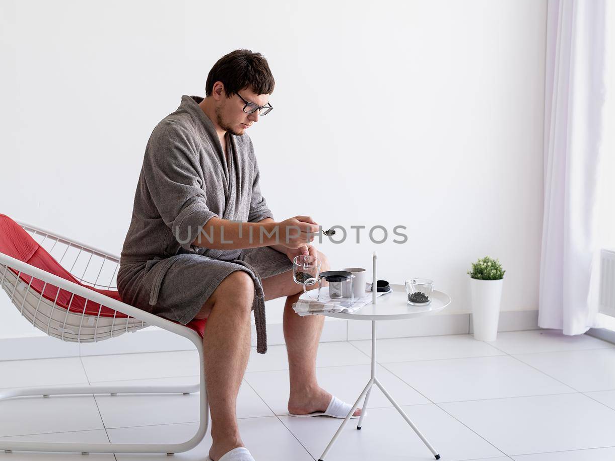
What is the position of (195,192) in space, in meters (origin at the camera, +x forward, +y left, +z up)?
(2.23, 0.32, 0.11)

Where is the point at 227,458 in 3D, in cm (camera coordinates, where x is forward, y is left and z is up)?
(214, 22, -62)

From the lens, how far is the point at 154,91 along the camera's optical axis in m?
3.29

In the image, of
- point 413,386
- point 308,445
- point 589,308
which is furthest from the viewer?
point 589,308

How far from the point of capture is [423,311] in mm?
2120

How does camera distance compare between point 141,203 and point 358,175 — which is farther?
point 358,175

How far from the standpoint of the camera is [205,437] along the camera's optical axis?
241 cm

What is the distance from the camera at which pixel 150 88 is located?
129 inches

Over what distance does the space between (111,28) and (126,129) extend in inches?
16.1

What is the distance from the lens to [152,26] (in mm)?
3253

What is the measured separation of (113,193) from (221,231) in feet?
3.98

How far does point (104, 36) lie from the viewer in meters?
3.20

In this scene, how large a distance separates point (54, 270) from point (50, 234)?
21 centimetres

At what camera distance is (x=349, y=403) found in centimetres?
270

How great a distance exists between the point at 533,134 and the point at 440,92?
0.51m

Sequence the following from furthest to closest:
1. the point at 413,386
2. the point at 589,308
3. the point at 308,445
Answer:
1. the point at 589,308
2. the point at 413,386
3. the point at 308,445

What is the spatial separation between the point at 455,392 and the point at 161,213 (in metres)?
1.28

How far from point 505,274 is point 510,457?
1.66 m

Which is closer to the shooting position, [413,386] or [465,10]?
[413,386]

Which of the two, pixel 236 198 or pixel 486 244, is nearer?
pixel 236 198

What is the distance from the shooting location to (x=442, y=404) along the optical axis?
2711mm

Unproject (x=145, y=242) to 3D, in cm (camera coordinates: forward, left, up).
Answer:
(238, 49, -4)

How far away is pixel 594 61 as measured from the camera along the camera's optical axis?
342cm
